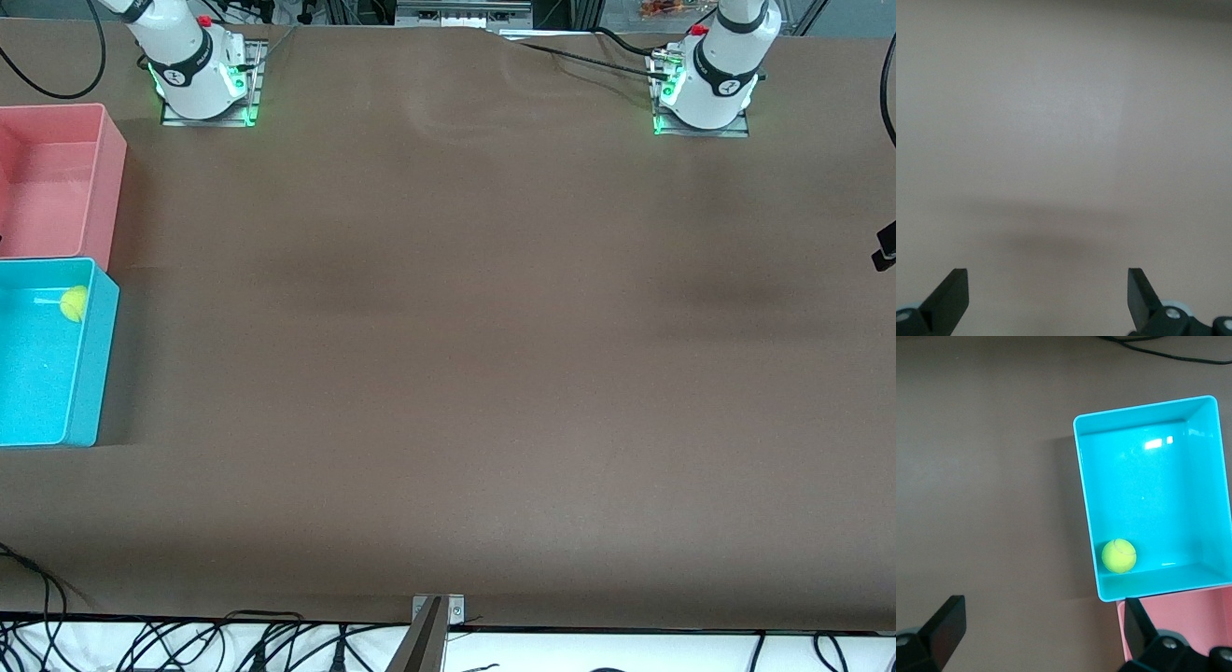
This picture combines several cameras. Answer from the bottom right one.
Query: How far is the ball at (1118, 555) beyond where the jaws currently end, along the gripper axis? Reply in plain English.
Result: About 13.2 inches along the axis.
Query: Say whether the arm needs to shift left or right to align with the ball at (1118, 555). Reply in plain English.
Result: That's right.
